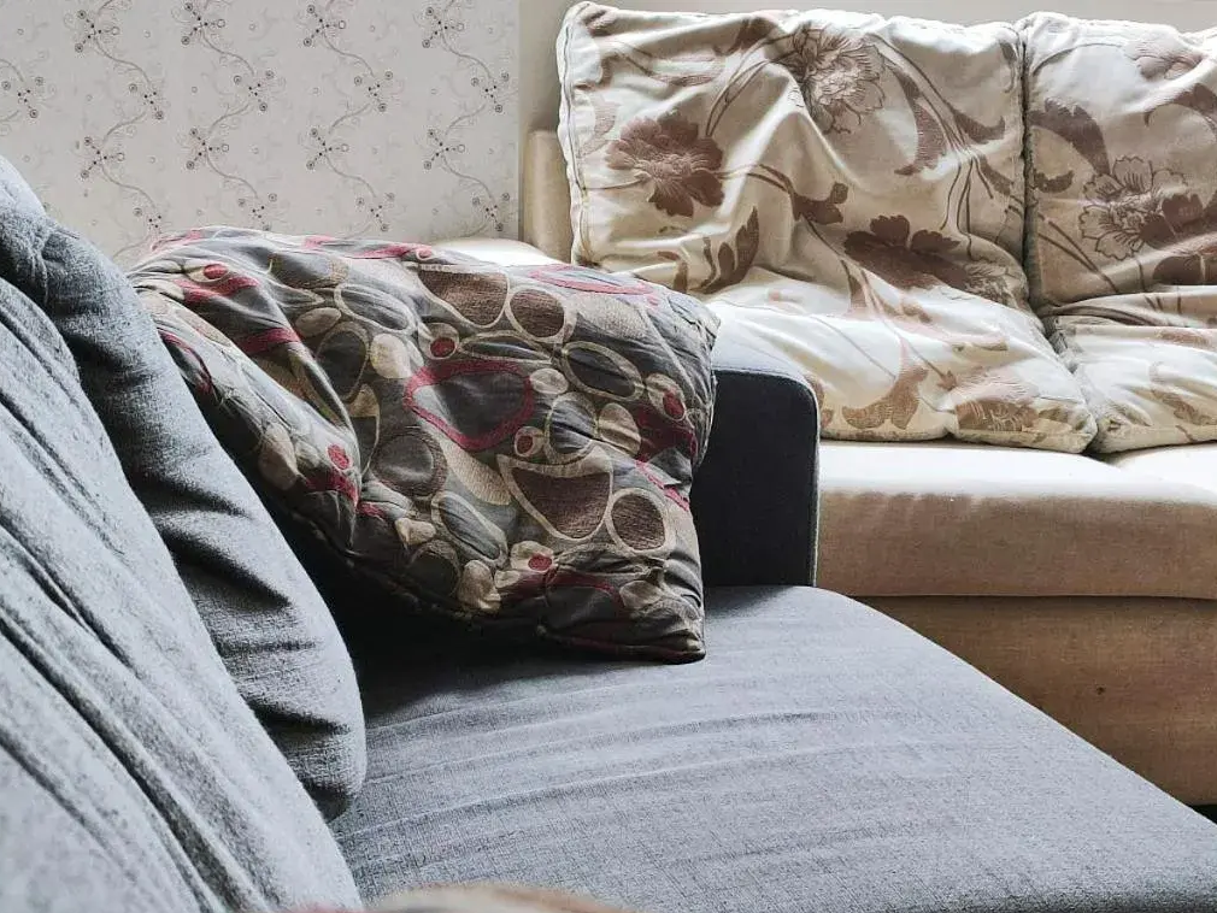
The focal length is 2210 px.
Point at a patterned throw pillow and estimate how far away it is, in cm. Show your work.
Pixel: (459, 423)
Endpoints: (135, 270), (695, 543)
Size in pixels = sqrt((695 - 135)**2 + (543 - 270)**2) = 623 px
True size ~ 49.4 cm
Depth = focal length * true size / size in pixels = 2210 * 49.4 / 623 = 175.2 cm
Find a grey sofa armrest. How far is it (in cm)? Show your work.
Pixel: (759, 471)
Endpoints: (759, 347), (759, 582)
Size in pixels = 582 - 347 = 235 px
True size ~ 20.9 cm
Depth = focal length * true size / size in pixels = 2210 * 20.9 / 235 = 196.5 cm
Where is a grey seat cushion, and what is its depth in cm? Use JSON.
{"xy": [780, 789], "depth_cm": 154.8}
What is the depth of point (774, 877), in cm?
144.8
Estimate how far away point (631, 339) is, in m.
1.836
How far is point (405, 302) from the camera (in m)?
1.780
